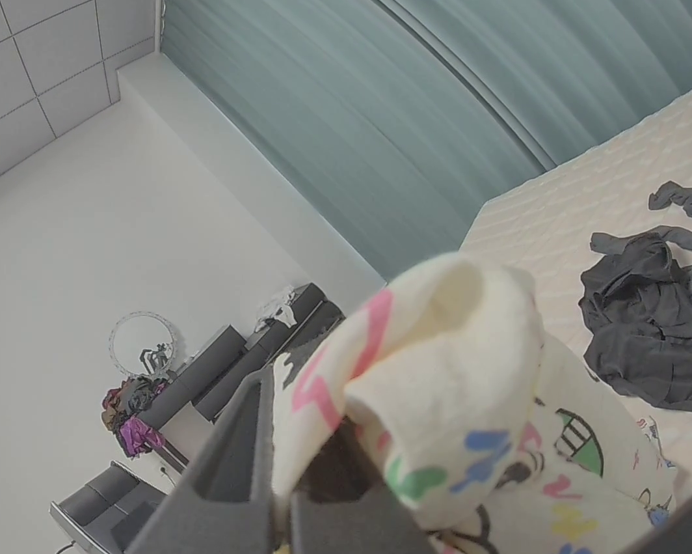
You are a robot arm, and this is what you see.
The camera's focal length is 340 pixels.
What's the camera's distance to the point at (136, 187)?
2.27m
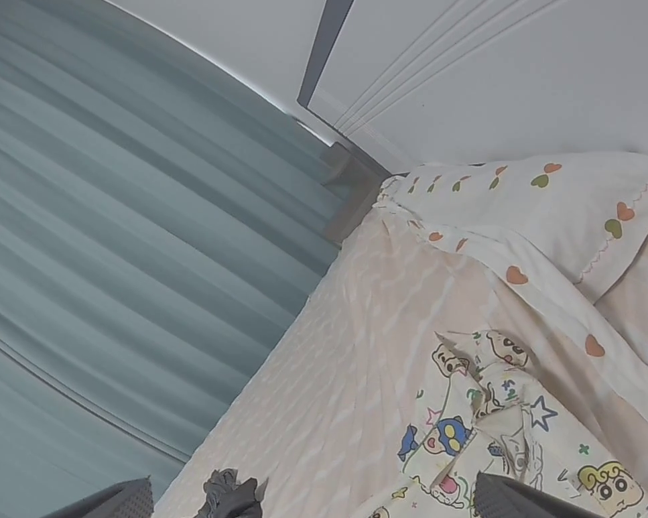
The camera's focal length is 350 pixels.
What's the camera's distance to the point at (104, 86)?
1.32m
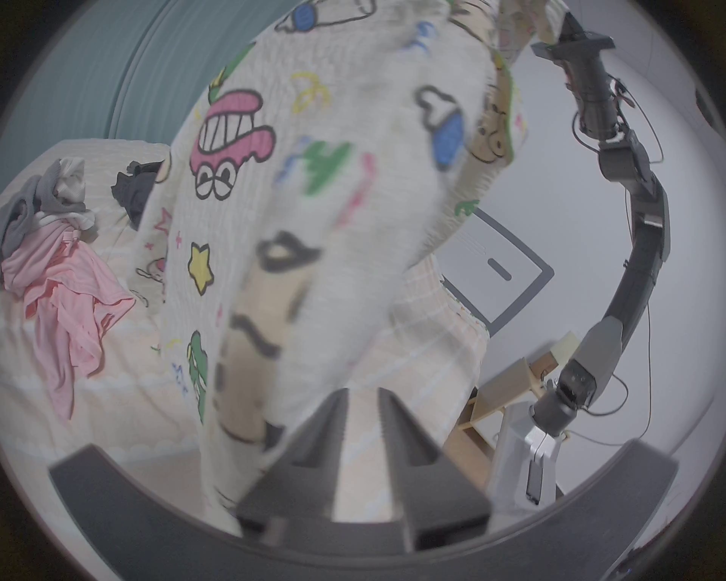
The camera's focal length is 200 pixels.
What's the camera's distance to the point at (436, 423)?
0.30m
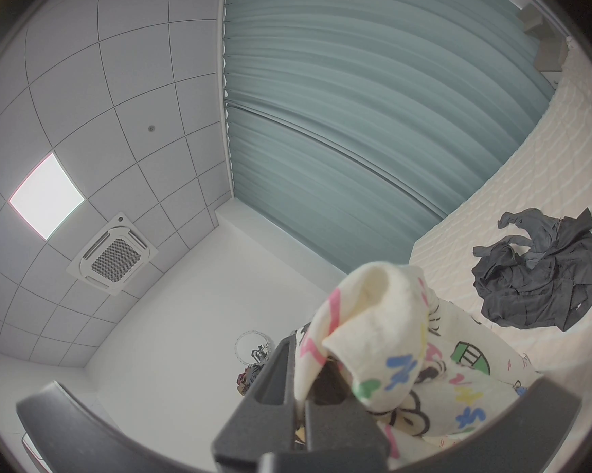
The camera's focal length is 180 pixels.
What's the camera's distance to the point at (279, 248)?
2.64m
